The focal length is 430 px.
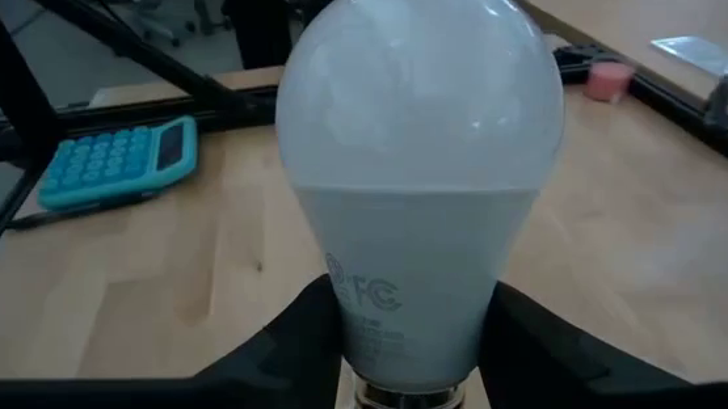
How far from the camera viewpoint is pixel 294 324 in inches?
2.93

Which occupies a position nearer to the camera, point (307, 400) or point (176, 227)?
point (307, 400)

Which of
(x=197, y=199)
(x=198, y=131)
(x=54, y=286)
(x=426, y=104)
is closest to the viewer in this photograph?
(x=426, y=104)

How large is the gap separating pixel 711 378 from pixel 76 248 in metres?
0.495

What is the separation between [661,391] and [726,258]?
0.383m

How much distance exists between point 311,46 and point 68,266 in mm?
387

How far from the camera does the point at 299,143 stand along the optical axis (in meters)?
0.074

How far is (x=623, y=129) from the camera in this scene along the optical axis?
480 mm

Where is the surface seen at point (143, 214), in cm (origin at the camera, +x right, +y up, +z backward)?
(-21.3, -1.0, -41.0)

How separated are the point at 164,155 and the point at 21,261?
15.7 centimetres

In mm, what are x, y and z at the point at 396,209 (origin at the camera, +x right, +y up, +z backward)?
(5, -1, -69)

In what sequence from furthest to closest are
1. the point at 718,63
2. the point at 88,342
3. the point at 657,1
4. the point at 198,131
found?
the point at 657,1 → the point at 718,63 → the point at 198,131 → the point at 88,342

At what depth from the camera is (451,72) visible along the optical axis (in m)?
0.065

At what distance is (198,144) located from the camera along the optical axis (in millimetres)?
500

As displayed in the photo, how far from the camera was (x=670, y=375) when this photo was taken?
0.059 m

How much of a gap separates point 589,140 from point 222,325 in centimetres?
41.6

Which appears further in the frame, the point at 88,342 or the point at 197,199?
the point at 197,199

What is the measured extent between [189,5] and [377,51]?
129.86 inches

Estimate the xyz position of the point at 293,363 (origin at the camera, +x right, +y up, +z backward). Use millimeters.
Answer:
(-10, -23, -61)

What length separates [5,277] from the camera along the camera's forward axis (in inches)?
14.07

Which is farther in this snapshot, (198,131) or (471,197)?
(198,131)

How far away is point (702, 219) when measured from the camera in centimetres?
36.5

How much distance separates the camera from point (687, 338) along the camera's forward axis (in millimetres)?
281
